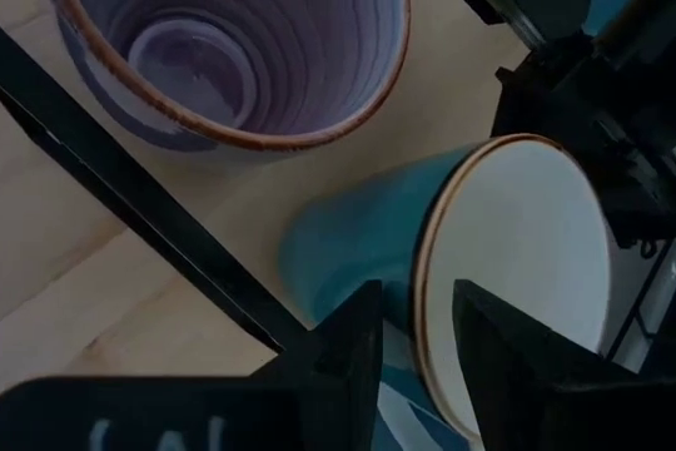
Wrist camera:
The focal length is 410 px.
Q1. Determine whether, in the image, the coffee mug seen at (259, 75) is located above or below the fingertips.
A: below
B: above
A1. B: above

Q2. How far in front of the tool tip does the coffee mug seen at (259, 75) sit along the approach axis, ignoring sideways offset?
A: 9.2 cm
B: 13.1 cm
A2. A: 9.2 cm

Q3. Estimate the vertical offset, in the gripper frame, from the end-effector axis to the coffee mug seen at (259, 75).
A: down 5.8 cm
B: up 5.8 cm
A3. B: up 5.8 cm

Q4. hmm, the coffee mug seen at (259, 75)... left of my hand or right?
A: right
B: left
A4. B: left

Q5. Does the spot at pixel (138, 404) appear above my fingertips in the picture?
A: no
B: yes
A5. A: no

